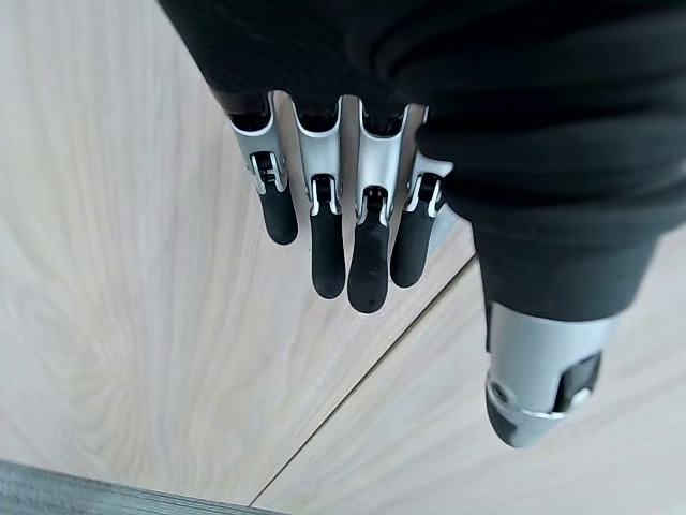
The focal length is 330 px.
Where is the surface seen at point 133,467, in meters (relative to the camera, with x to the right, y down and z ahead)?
(-0.284, 0.252, 0.442)

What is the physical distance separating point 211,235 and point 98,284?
0.310 feet

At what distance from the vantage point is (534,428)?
0.08 m

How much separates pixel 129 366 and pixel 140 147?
202 mm

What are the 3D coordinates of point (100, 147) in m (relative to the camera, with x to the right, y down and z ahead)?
(-0.105, -0.054, 0.142)

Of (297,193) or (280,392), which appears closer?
(297,193)

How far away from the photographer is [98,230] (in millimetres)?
176

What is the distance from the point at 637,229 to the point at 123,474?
24.38 inches

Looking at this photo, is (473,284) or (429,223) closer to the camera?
(429,223)

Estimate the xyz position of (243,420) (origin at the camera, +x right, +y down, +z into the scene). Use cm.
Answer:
(-10.1, 13.9, 32.3)

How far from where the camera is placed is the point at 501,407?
0.08 m

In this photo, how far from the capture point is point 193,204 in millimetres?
160

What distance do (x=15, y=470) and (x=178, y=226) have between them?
58.6cm

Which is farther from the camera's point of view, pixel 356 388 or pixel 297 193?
pixel 356 388

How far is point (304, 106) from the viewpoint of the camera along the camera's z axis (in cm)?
10.5

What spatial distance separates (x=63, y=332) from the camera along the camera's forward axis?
0.804 ft

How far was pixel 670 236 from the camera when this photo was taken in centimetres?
13.6

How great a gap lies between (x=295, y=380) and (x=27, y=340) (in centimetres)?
20.7

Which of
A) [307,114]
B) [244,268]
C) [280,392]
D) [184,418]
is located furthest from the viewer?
[184,418]

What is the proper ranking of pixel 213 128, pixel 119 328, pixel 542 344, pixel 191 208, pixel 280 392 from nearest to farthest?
pixel 542 344, pixel 213 128, pixel 191 208, pixel 119 328, pixel 280 392

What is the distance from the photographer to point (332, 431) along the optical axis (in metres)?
0.32

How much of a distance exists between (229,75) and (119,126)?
0.300 feet

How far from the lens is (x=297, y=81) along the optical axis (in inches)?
2.71
